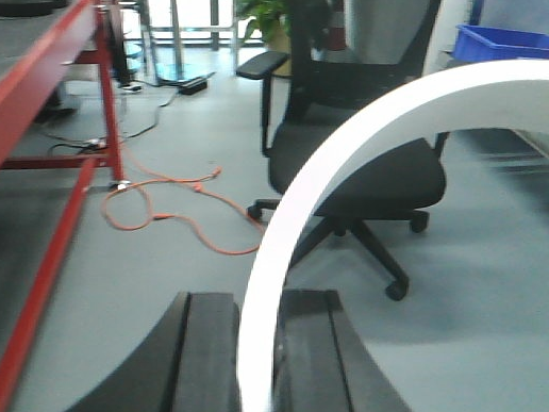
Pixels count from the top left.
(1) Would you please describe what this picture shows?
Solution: A white curved tube-like object is held up close by a dark gripper, with an office chair, a red metal frame, an orange cable and a grey floor behind it.
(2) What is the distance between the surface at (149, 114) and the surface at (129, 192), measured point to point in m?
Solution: approximately 1.02 m
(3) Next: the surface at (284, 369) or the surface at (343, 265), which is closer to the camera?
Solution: the surface at (284, 369)
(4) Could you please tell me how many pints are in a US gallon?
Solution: Eight pints
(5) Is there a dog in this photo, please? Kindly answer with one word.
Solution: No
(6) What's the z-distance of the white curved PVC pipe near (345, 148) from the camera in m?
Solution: approximately 0.12 m
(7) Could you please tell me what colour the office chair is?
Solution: The office chair is black.
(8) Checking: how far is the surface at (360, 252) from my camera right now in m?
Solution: approximately 1.83 m
